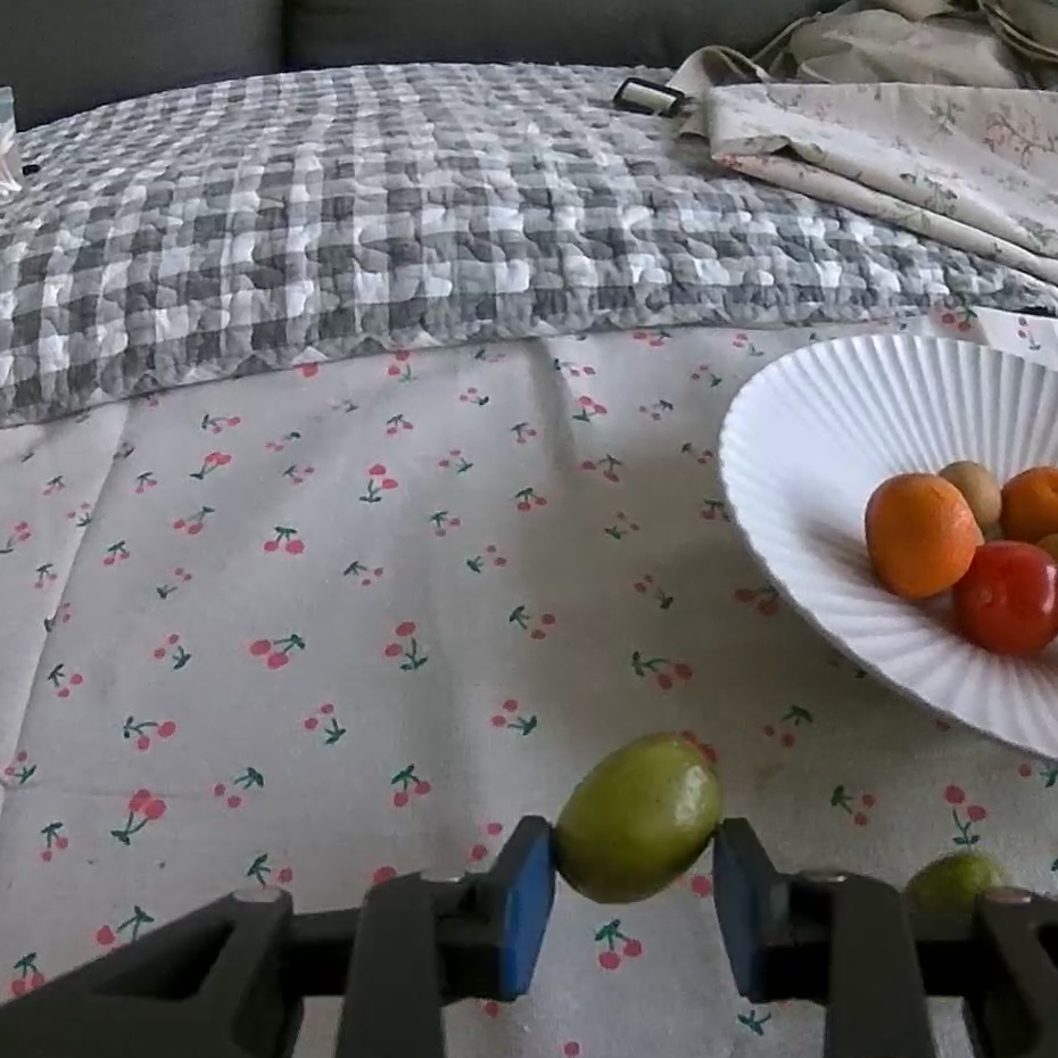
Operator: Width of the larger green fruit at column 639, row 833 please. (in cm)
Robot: 3.4 cm
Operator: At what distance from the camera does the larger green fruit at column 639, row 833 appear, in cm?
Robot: 14.0 cm
